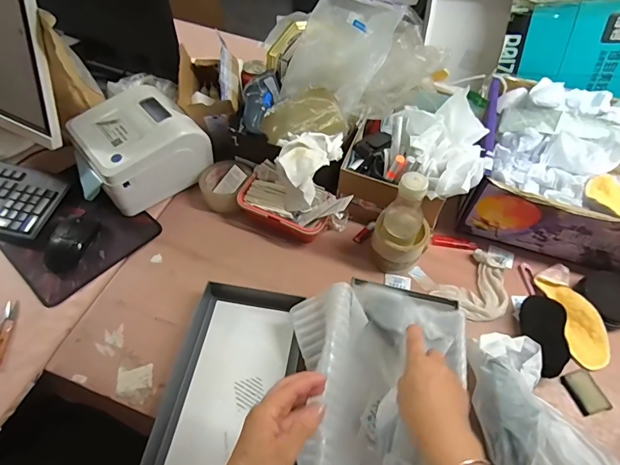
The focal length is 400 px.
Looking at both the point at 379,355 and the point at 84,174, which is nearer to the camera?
the point at 379,355

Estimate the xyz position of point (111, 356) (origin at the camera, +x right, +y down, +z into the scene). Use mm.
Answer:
(-296, 185, 589)

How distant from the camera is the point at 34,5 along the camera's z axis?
560mm

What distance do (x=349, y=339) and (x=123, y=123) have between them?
1.719ft

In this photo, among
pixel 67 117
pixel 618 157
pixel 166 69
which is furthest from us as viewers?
pixel 166 69

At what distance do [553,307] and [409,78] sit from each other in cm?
44.5

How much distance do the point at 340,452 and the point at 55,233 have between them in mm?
561

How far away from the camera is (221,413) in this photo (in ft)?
1.815

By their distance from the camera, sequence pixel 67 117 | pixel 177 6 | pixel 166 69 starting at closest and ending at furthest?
pixel 67 117, pixel 166 69, pixel 177 6

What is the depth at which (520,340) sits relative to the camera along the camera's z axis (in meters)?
0.558

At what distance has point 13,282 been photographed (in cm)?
64.3

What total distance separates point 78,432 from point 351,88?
1.298 meters

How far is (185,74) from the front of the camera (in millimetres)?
749

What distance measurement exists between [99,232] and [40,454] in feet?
3.071

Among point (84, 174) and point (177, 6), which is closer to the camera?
point (84, 174)

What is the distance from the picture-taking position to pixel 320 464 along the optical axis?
43.1cm

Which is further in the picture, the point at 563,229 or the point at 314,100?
the point at 314,100

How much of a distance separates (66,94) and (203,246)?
342 millimetres

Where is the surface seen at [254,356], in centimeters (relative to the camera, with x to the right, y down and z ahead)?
(-8.6, 19.1, 60.9)

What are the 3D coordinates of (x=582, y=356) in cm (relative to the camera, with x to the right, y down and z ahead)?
(42.4, 19.2, 61.5)

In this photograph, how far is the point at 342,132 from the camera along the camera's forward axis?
71.2cm

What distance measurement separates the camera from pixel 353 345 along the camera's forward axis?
1.752 ft

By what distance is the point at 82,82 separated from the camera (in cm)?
70.0
